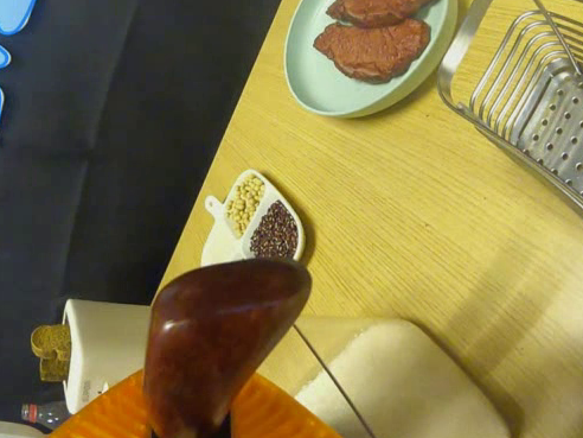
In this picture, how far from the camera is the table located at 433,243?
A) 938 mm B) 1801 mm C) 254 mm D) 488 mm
C

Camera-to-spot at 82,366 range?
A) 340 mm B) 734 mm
A

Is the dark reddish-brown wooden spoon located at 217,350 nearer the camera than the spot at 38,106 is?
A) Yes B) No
A

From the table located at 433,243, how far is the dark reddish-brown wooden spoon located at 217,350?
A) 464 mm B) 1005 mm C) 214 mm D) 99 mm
C

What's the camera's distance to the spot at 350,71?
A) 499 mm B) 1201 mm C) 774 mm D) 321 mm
D

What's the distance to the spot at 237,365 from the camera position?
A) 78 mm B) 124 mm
A

